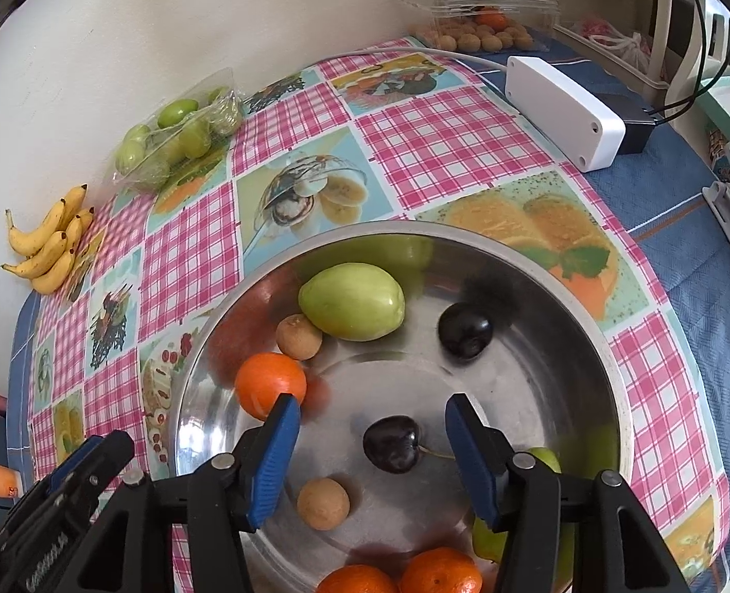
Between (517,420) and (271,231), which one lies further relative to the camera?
(271,231)

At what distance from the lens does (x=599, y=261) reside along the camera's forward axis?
149mm

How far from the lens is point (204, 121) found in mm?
270

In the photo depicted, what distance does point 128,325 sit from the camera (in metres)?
0.237

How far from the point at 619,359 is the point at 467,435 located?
0.112 m

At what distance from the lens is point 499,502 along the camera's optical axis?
0.061 metres

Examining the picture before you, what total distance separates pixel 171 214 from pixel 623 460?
1.289 feet

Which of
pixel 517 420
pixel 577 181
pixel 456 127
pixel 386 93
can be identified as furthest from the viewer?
pixel 386 93

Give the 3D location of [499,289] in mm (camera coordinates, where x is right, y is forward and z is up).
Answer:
(64, 142, 4)

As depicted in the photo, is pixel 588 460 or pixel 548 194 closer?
pixel 588 460

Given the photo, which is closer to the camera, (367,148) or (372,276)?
(372,276)

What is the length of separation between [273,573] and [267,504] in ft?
0.358

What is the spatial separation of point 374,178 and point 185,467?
224mm

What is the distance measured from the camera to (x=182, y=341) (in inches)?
8.11

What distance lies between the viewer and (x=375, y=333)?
14.6cm

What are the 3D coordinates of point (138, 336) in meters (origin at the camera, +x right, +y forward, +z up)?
(-0.200, 0.225, -0.031)

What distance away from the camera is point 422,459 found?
0.137 meters

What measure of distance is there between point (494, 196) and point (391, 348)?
11.7 cm

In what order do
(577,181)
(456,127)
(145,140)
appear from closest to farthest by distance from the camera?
(577,181)
(456,127)
(145,140)

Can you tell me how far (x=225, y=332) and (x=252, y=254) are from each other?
0.074 m

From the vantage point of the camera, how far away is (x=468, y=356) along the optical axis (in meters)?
0.143

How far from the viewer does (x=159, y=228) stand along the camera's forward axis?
275mm

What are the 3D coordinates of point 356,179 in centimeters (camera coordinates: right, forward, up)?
(-0.6, 22.1, 8.6)
